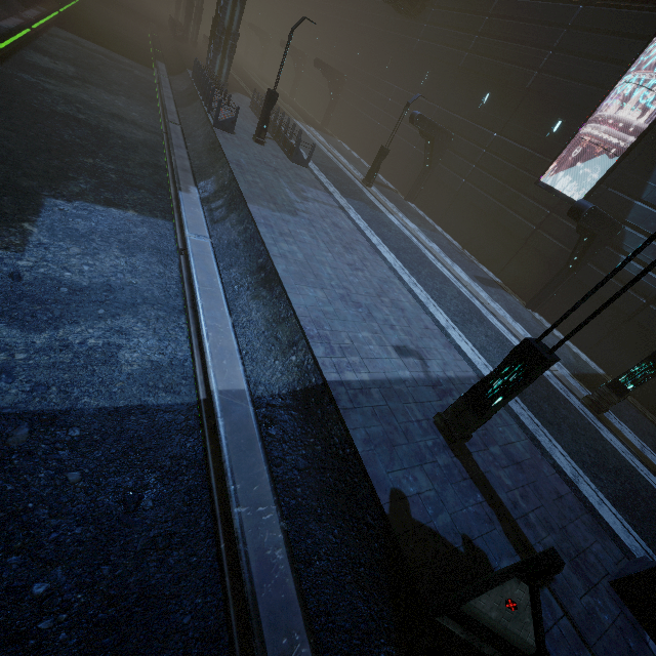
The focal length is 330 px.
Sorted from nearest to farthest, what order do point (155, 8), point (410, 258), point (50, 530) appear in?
point (50, 530) < point (410, 258) < point (155, 8)

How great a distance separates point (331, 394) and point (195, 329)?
3.26 meters

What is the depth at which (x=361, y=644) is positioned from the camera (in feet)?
13.6

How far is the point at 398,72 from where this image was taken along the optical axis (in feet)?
88.6

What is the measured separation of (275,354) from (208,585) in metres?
4.08

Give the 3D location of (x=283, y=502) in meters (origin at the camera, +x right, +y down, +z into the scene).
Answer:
(-0.71, 2.79, 5.23)

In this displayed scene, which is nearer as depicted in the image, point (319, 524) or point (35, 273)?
point (319, 524)

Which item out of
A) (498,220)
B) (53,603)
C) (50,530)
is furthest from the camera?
(498,220)

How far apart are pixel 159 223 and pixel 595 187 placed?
18007mm

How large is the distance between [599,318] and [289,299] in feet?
48.9

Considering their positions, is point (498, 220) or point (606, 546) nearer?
point (606, 546)

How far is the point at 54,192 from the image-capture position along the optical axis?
28.6ft

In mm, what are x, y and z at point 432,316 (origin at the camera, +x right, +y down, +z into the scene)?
(3400, -385, 10719)

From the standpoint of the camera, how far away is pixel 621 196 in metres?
14.3

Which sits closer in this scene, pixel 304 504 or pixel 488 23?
pixel 304 504

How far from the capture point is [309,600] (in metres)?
4.43

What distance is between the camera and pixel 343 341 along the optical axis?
7484mm

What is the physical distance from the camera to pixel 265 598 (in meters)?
3.74

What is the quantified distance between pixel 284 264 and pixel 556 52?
1966cm

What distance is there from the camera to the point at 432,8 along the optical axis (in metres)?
24.2

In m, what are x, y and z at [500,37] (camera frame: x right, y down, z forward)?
(10.28, -17.29, 19.52)

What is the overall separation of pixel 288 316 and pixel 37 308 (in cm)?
469

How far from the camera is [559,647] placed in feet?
14.5
